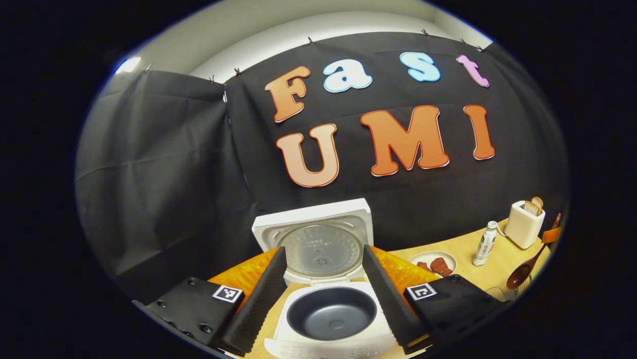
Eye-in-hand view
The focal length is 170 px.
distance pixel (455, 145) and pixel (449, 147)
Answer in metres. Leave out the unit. 0.037
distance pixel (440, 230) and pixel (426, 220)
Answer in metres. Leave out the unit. 0.109
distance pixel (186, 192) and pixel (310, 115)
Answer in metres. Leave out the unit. 0.744
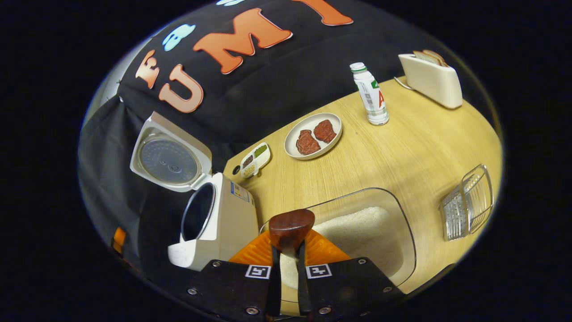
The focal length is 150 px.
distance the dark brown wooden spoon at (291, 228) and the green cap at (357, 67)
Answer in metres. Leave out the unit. 0.341
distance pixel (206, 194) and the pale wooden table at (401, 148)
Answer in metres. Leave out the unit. 0.490
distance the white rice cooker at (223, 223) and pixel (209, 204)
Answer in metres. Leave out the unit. 0.073
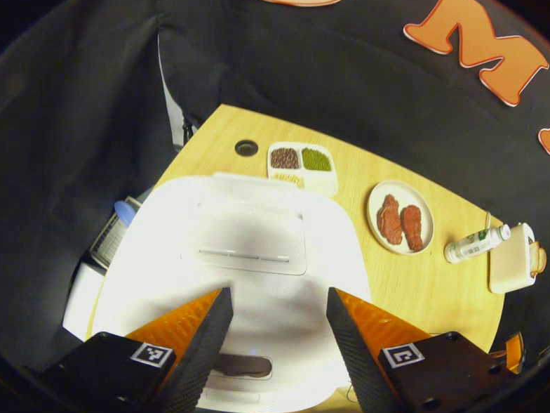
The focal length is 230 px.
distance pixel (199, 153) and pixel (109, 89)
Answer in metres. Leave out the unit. 0.448
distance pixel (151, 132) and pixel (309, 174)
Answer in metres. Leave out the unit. 0.799
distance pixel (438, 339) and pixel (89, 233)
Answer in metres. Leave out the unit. 1.155
